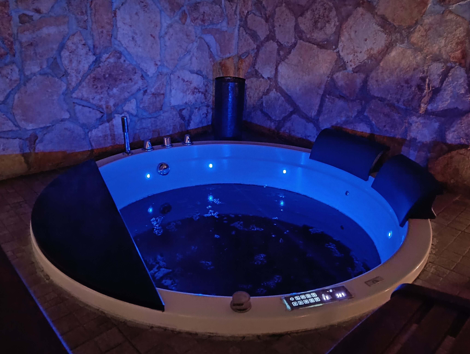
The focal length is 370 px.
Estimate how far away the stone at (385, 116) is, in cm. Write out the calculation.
Opposite edges: (365, 111), (405, 129)
True span ≈ 26.3 cm
Span in the image = √((405 − 365)² + (129 − 111)²) = 44 px
Depth = focal length × true span / span in the image = 370 × 26.3 / 44 = 221.2 cm
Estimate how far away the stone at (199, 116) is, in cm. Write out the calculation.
Opposite edges: (191, 117), (211, 117)
True span ≈ 16.1 cm
Span in the image = 211 − 191 = 20 px
Depth = focal length × true span / span in the image = 370 × 16.1 / 20 = 297.9 cm
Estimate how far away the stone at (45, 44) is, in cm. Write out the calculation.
Opposite edges: (67, 17), (26, 74)
True span ≈ 38.6 cm
Span in the image = √((67 − 26)² + (74 − 17)²) = 70 px
Depth = focal length × true span / span in the image = 370 × 38.6 / 70 = 204.0 cm
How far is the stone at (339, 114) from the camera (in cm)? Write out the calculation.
Opposite edges: (322, 108), (360, 108)
True span ≈ 24.6 cm
Span in the image = 360 − 322 = 38 px
Depth = focal length × true span / span in the image = 370 × 24.6 / 38 = 239.5 cm
